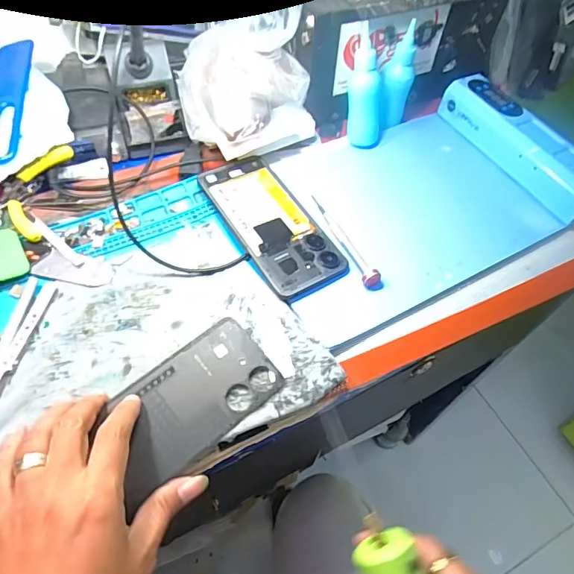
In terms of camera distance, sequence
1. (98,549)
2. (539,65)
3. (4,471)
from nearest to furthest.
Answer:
(98,549) → (4,471) → (539,65)

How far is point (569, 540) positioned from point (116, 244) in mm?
1290

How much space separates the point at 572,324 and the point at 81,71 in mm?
1426

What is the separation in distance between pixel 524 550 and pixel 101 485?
4.673 feet

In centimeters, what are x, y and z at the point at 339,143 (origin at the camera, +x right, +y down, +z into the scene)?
(6.2, -16.9, 53.2)

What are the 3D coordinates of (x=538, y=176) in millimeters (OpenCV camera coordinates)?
(265, -116, 476)

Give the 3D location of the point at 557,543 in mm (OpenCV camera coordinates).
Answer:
(685, 651, 1145)

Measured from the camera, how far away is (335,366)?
0.365 metres

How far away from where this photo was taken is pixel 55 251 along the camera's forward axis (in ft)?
1.374

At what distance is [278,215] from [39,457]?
28.0 cm

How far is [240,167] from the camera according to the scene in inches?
18.61

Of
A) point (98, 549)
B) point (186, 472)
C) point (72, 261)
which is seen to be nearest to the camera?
point (98, 549)

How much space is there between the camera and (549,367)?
51.69 inches

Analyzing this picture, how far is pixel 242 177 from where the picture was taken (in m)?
0.466

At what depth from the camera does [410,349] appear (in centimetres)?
57.7

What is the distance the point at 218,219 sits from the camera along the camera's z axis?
44.7cm

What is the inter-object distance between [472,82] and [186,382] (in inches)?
18.52

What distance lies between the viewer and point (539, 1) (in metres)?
0.687

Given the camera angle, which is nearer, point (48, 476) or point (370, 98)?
point (48, 476)

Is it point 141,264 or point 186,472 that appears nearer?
point 186,472

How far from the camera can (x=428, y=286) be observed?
16.38 inches

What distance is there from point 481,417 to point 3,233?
4.042 ft
